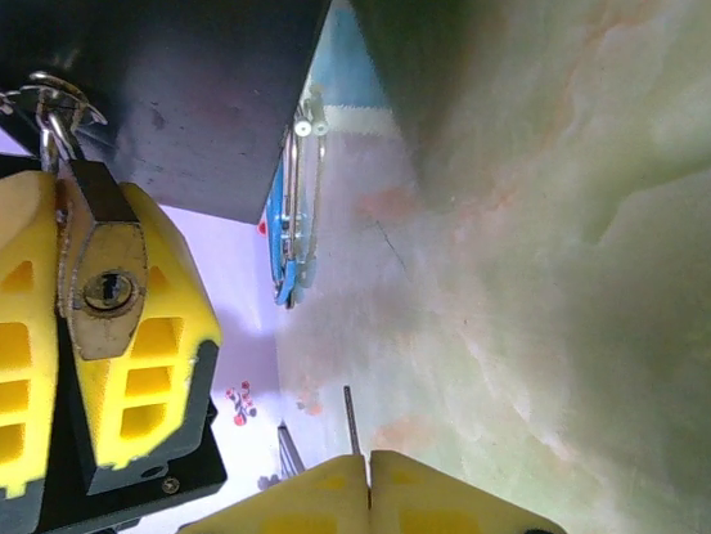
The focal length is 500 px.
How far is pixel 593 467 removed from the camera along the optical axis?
9.6cm

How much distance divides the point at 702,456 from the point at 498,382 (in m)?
0.06

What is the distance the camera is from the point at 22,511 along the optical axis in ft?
0.35

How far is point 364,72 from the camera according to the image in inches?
8.71

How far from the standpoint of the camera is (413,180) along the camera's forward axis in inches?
6.92

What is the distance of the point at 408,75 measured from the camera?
0.17m

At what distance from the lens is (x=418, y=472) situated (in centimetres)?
7.9

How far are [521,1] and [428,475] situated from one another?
3.87 inches

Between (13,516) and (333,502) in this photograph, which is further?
(13,516)

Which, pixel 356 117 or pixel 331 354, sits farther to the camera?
pixel 331 354

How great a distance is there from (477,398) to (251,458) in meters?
0.73

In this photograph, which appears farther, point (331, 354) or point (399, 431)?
point (331, 354)

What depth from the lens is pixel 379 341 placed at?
228 mm

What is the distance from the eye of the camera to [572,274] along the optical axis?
0.10m

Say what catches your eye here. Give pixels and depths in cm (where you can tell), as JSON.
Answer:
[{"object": "padlock", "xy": [106, 288], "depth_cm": 8.9}, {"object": "box", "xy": [201, 62], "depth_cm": 10.8}, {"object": "key", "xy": [350, 422]}]

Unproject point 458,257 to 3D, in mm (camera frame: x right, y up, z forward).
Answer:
(30, 3, 146)

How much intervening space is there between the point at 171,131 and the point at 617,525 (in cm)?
14.2

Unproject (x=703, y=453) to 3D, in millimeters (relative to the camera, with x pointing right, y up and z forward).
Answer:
(52, -28, 73)
